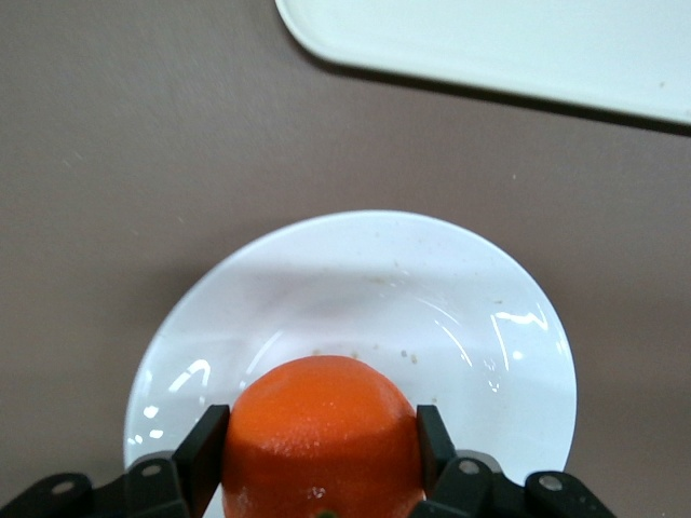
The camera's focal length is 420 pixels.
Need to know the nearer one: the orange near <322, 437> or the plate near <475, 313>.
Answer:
orange
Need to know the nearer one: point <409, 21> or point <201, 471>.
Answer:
point <201, 471>
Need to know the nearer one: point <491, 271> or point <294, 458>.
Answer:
point <294, 458>
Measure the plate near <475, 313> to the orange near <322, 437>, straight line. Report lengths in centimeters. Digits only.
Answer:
12.5
